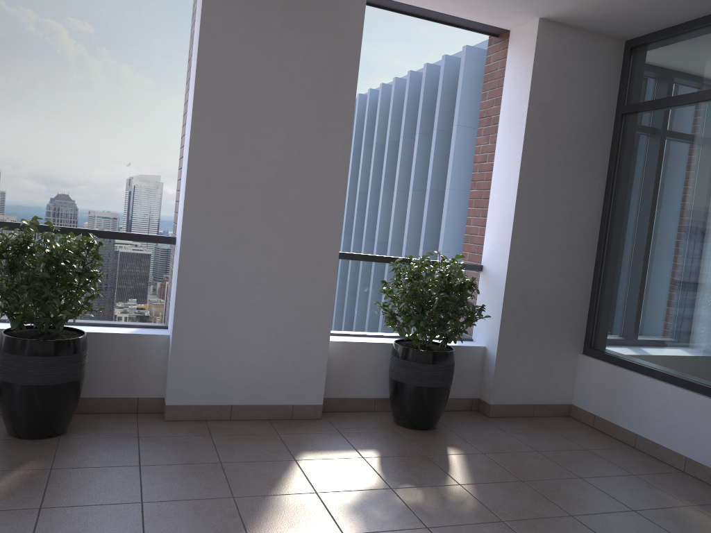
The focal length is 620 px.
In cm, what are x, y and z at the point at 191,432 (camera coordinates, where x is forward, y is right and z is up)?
(361, -96, -97)

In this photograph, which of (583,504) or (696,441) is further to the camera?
(696,441)

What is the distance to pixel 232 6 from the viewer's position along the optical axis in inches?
143

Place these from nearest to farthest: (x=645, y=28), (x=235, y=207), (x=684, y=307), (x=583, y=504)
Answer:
(x=583, y=504) → (x=235, y=207) → (x=684, y=307) → (x=645, y=28)

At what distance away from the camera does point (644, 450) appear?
4131 millimetres

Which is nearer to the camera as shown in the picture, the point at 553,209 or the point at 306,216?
the point at 306,216

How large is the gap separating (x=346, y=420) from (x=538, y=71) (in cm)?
280

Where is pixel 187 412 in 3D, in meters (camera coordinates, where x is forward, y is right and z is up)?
(3.77, -1.03, -0.90)

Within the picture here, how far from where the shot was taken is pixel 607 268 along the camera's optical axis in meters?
4.66

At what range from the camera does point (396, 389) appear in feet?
13.4

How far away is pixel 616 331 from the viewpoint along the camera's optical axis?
14.8 ft

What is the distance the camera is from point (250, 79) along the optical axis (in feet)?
12.1

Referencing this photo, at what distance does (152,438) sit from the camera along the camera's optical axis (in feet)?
11.3

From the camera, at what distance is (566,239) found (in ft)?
15.2

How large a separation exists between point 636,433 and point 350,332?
2.08 meters

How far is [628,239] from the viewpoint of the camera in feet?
14.7

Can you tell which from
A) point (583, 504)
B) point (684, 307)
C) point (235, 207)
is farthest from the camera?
point (684, 307)

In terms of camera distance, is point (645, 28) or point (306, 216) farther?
point (645, 28)

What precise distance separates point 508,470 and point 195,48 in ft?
10.2

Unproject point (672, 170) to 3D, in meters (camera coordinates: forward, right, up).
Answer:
(4.17, 2.15, 0.65)

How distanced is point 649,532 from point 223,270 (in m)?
2.67

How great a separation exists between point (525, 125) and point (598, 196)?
0.84m

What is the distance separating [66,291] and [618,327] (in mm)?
3695
